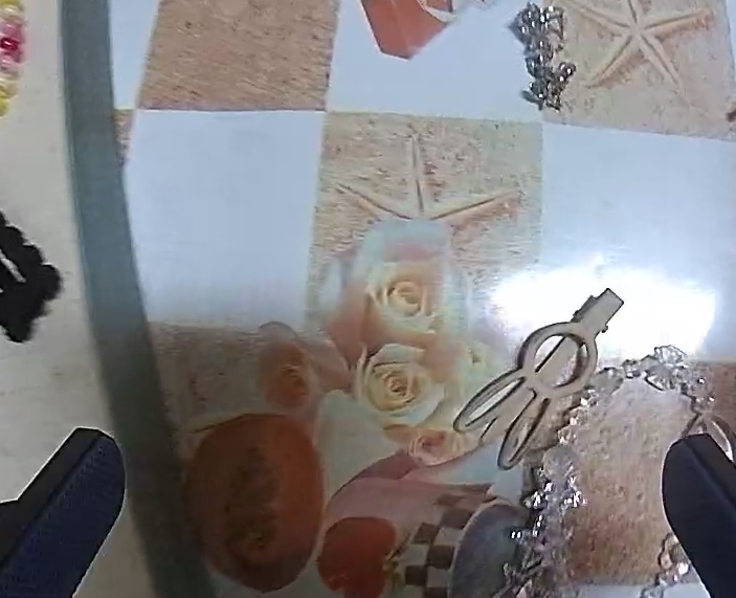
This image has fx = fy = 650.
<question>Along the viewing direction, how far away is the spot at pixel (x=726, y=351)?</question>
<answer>165 mm</answer>
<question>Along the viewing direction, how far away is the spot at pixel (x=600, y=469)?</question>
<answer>167 mm</answer>
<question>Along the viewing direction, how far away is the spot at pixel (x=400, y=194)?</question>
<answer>180 mm</answer>
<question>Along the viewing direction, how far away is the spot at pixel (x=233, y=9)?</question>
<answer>192 mm</answer>
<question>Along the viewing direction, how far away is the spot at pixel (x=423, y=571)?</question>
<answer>170 mm</answer>
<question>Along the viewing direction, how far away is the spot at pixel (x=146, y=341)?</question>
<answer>182 mm</answer>
